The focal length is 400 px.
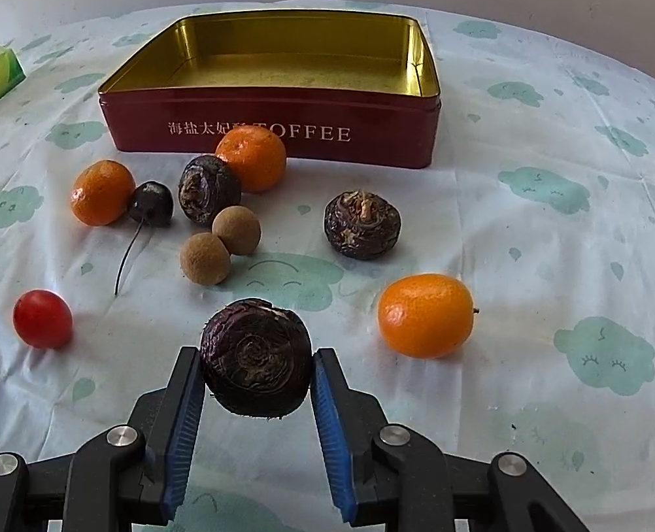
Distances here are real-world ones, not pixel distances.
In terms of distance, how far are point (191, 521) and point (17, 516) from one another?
0.097 m

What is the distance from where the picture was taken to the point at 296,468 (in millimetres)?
141

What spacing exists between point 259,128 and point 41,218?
16.1cm

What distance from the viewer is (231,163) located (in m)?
0.212

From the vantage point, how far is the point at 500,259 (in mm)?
207

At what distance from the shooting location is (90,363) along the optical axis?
0.161 metres

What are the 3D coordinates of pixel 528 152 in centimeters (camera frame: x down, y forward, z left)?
(-8.3, 27.2, -15.6)

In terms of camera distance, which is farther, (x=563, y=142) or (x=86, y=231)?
(x=563, y=142)

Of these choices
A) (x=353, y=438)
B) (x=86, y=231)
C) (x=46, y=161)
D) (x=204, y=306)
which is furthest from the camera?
(x=46, y=161)

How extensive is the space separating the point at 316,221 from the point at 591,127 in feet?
0.969

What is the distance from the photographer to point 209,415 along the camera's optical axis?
0.152m

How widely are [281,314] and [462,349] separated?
9.7 centimetres

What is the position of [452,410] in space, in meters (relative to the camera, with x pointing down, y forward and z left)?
(0.060, 0.156, -0.054)

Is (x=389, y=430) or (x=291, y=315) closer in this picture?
(x=389, y=430)

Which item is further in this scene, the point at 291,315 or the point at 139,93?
the point at 139,93

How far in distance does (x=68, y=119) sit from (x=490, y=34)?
1.655 feet

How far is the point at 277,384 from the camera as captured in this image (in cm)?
11.0

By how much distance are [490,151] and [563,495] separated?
0.224m

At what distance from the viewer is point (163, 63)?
32.1 cm

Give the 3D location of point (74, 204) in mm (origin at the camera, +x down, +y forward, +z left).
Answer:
(-36, 197, 144)

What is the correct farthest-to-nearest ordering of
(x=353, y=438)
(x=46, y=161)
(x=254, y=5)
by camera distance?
(x=254, y=5), (x=46, y=161), (x=353, y=438)

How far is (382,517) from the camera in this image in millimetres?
65

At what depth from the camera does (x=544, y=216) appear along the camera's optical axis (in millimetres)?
229
